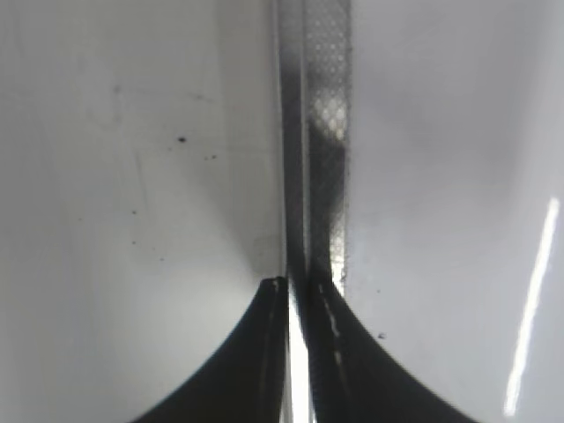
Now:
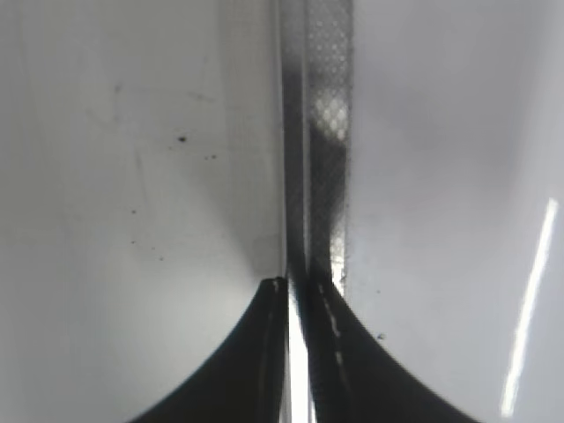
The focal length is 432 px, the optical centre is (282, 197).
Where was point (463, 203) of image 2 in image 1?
[464, 202]
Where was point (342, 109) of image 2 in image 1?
[341, 109]
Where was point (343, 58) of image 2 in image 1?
[341, 58]
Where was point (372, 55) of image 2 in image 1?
[371, 55]
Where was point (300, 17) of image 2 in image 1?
[299, 17]
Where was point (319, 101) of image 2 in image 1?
[318, 101]
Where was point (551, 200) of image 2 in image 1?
[552, 199]
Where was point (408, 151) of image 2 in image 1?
[408, 150]
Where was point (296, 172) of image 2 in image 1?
[296, 172]
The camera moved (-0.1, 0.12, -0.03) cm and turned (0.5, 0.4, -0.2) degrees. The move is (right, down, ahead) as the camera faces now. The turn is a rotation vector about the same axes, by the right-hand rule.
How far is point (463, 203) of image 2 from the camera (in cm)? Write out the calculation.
Match in image 1: (464, 202)
Lens distortion: small
Without the rotation = (464, 202) rotated by (-0.5, -0.4, 0.2) degrees = (460, 206)
Shift in x = 460 - 463 = -3 px, too small to triangulate
Estimated depth ≈ 12.3 cm
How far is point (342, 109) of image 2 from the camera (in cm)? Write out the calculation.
Match in image 1: (341, 109)
Lens distortion: small
Without the rotation = (341, 109) rotated by (-0.5, -0.4, 0.2) degrees = (338, 113)
Shift in x = 338 - 342 = -4 px, too small to triangulate
Estimated depth ≈ 11.2 cm
